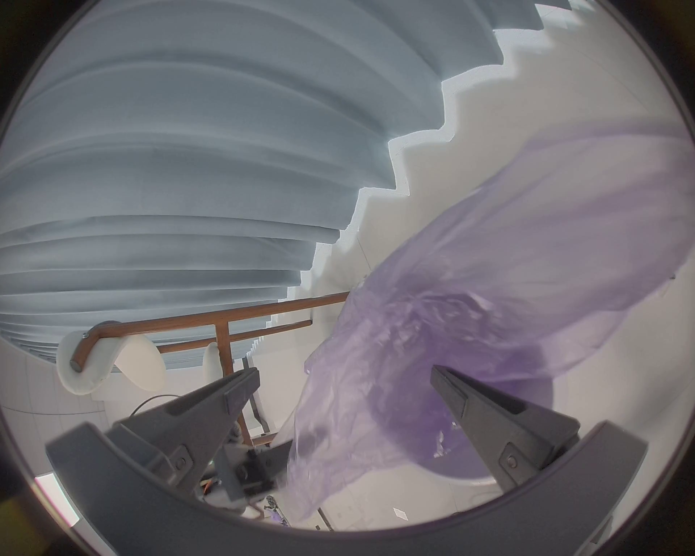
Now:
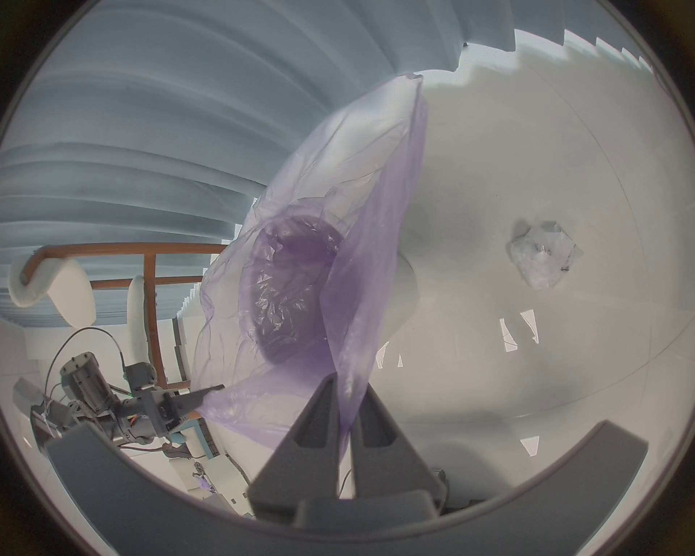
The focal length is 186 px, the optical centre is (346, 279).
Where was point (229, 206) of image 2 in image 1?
[293, 254]
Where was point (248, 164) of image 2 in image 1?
[309, 210]
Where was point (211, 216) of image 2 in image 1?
[276, 267]
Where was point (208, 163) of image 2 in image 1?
[266, 216]
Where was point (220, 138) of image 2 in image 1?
[274, 188]
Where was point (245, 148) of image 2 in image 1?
[303, 194]
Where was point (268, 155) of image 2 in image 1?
[327, 196]
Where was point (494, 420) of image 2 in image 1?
out of view
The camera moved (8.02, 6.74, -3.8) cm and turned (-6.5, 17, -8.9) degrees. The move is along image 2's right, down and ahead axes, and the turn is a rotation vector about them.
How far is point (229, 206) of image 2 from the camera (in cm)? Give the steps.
In image 1: (293, 254)
Lens distortion: too large to triangulate
Estimated depth ~ 57.7 cm
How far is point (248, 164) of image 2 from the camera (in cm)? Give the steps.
In image 1: (309, 210)
Lens distortion: too large to triangulate
Estimated depth ~ 42.2 cm
